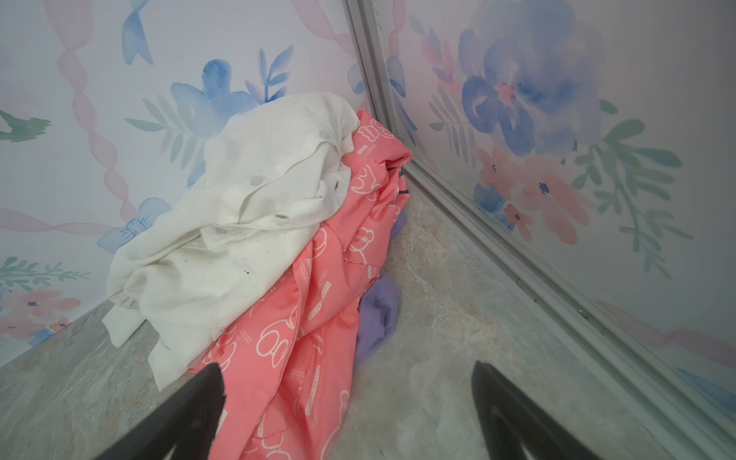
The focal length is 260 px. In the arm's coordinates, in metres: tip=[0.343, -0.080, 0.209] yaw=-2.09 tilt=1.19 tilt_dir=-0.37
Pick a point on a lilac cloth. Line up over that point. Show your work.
Lilac cloth: at (378, 307)
Going straight down, the gripper lands at: (421, 426)
Offset right in the image ~ -0.027 m
Offset up in the image ~ 0.101 m
Image right, in the arm's axes = (cos(yaw), sin(yaw)) = (cos(-2.09), sin(-2.09)) = (-0.496, -0.868)
Image up, in the arm's axes = (-sin(yaw), cos(yaw)) = (0.868, -0.496)
Move = offset right * image right + offset up * image up = -0.027 * (-0.496, -0.868) + 0.101 * (0.868, -0.496) = (0.101, -0.027) m
New position = tip + move = (0.343, -0.080) + (0.101, -0.027) = (0.444, -0.107) m
Length of the move = sqrt(0.101**2 + (-0.027)**2) = 0.105 m
Already lined up (within 0.02 m)? 0.105 >= 0.02, so no
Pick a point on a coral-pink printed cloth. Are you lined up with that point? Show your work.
Coral-pink printed cloth: at (318, 318)
Going straight down, the gripper lands at: (421, 426)
Offset right in the image ~ -0.079 m
Offset up in the image ~ 0.080 m
Image right, in the arm's axes = (cos(yaw), sin(yaw)) = (cos(-2.09), sin(-2.09)) = (-0.496, -0.868)
Image up, in the arm's axes = (-sin(yaw), cos(yaw)) = (0.868, -0.496)
Move = offset right * image right + offset up * image up = -0.079 * (-0.496, -0.868) + 0.080 * (0.868, -0.496) = (0.109, 0.029) m
New position = tip + move = (0.343, -0.080) + (0.109, 0.029) = (0.452, -0.051) m
Length of the move = sqrt(0.109**2 + 0.029**2) = 0.113 m
Lined up (within 0.02 m)? 0.113 >= 0.02, so no
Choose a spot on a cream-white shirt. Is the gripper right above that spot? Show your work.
Cream-white shirt: at (246, 222)
Going straight down, the gripper lands at: (421, 426)
Offset right in the image ~ -0.122 m
Offset up in the image ~ 0.143 m
Image right, in the arm's axes = (cos(yaw), sin(yaw)) = (cos(-2.09), sin(-2.09)) = (-0.496, -0.868)
Image up, in the arm's axes = (-sin(yaw), cos(yaw)) = (0.868, -0.496)
Move = offset right * image right + offset up * image up = -0.122 * (-0.496, -0.868) + 0.143 * (0.868, -0.496) = (0.185, 0.035) m
New position = tip + move = (0.343, -0.080) + (0.185, 0.035) = (0.528, -0.045) m
Length of the move = sqrt(0.185**2 + 0.035**2) = 0.188 m
Lined up (within 0.02 m)? 0.188 >= 0.02, so no
